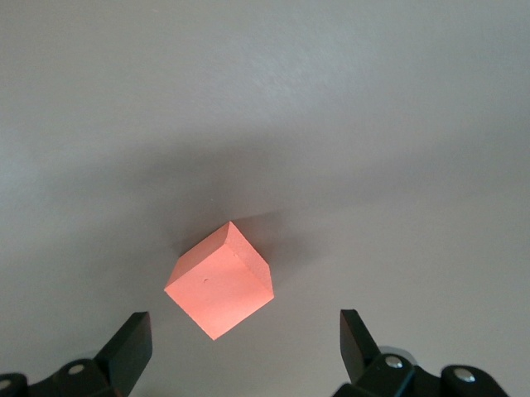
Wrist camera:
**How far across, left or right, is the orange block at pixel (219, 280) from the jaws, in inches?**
Laterally, the orange block at pixel (219, 280) lies away from the gripper tips by 1.0in to the left.

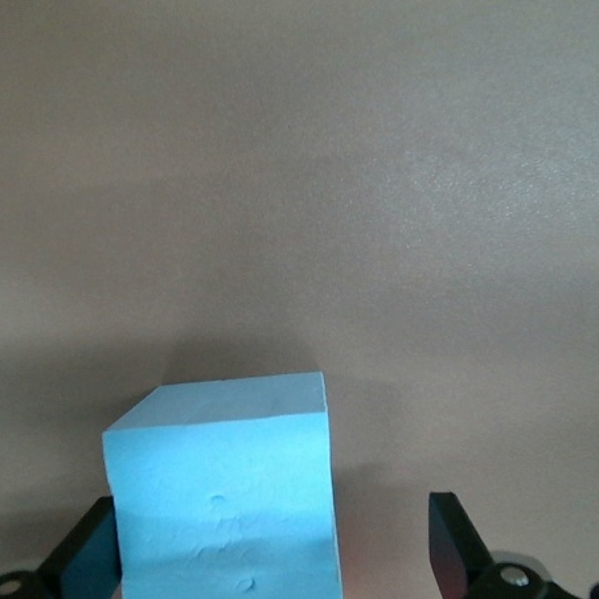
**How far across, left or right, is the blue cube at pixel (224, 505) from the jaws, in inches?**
Laterally, the blue cube at pixel (224, 505) lies away from the gripper tips by 0.5in to the left.

